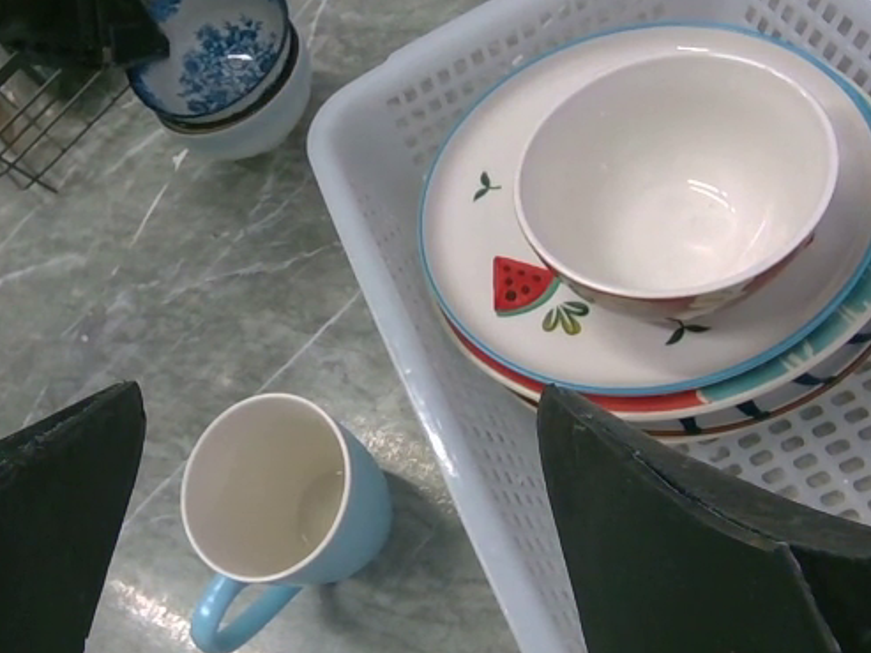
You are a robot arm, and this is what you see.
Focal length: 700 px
<question>left shift needed to align gripper with the light blue mug at (x=287, y=505)? (yes/no)</question>
<answer>yes</answer>
<question>Approach-axis distance from fingertips to the cream bowl at (x=675, y=179), please. Answer in millimetres.</question>
<answer>about 153 mm</answer>
<question>Quick check: fingertips to the light blue mug at (x=287, y=505), along the approach axis, how far in millimetres?</question>
<answer>about 82 mm</answer>
